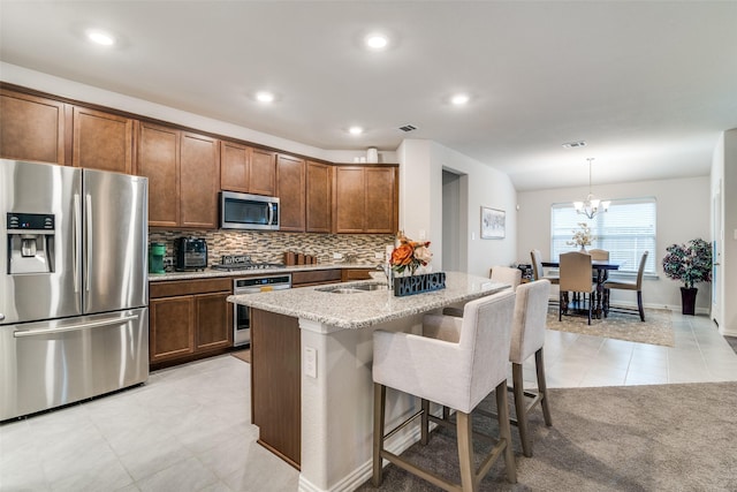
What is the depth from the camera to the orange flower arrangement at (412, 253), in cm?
201.2
